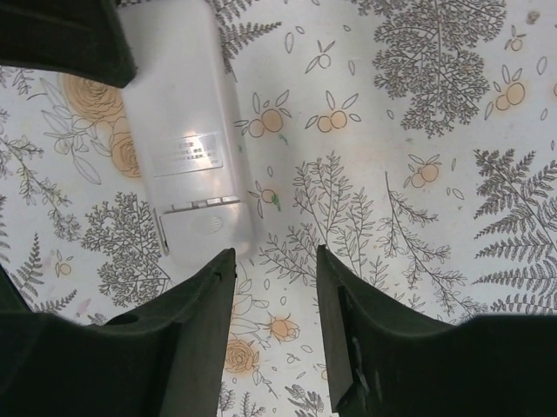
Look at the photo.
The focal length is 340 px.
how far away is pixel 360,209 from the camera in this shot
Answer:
202 millimeters, roughly.
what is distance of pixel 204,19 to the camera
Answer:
The camera is 160 millimeters from pixel 204,19.
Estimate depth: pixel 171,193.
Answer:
183 millimeters or so.
